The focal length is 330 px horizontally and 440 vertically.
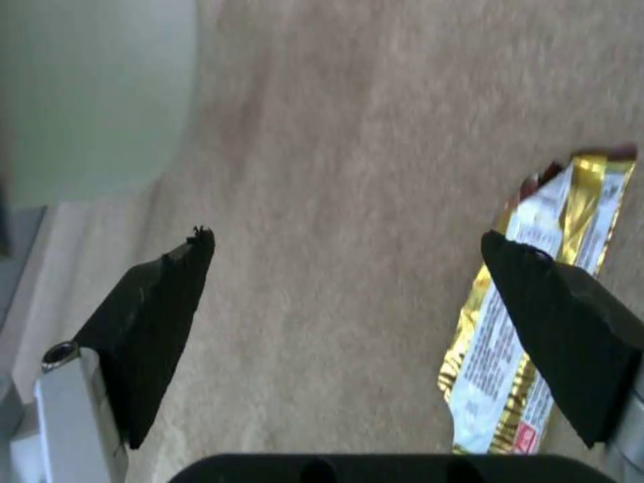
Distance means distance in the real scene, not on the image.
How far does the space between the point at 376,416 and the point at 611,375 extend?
0.774 ft

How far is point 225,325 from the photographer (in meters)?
0.391

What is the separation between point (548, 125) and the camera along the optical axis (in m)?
0.256

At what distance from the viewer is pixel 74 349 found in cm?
6.9

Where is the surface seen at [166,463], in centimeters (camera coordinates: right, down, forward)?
(-19.2, 20.2, 40.0)

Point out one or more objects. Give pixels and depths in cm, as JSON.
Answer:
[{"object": "wrapper", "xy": [496, 376], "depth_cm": 23.5}]

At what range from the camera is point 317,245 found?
347mm

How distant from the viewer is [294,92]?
388 mm

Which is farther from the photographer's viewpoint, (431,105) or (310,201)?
(310,201)

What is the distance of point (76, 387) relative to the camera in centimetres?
6.3

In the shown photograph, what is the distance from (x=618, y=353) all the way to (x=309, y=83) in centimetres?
35.5

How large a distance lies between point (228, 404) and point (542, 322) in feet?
1.135

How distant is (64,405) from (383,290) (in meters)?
0.265

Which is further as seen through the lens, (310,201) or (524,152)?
(310,201)

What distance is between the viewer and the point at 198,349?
0.405 meters

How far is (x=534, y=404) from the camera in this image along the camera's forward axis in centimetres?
22.8

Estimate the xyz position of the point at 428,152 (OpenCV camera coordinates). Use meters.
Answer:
(0.097, -0.063, 0.301)

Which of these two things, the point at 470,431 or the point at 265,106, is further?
the point at 265,106
